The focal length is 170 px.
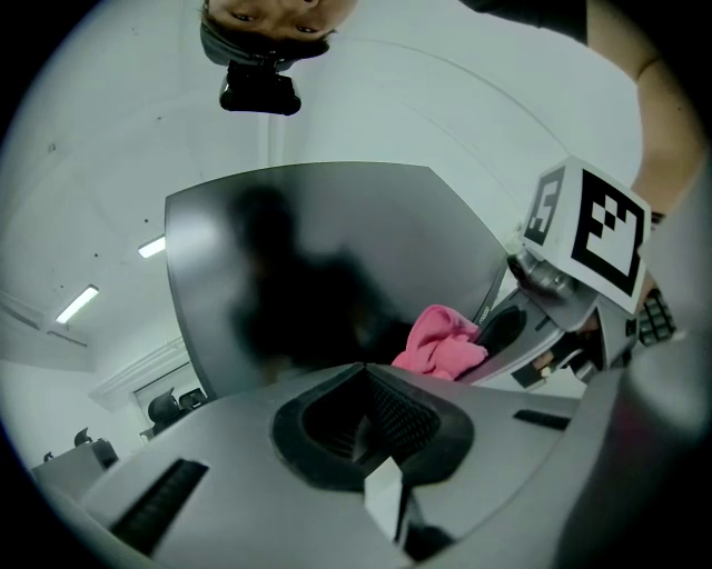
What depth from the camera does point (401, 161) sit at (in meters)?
0.849

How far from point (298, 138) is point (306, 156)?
27.2 cm

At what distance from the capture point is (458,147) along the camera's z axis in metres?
0.577

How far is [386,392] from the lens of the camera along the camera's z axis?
8.2 cm

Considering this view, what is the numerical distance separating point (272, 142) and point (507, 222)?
2.061 meters

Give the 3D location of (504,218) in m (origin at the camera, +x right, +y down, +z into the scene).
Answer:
(0.651, -0.301, 0.582)

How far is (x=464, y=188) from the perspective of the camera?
0.666 meters

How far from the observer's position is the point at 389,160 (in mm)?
903

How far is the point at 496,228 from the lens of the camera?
0.631m

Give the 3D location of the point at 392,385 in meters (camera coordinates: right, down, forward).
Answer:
(0.018, 0.054, 0.082)

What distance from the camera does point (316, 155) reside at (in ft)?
4.672

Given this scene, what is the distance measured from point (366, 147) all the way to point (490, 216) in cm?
91.0

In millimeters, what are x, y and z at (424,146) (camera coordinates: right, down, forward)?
(344, -733, 698)

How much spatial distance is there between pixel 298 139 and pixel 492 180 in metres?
2.011

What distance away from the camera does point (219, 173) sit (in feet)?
5.052

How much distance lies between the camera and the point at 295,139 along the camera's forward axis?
1555mm
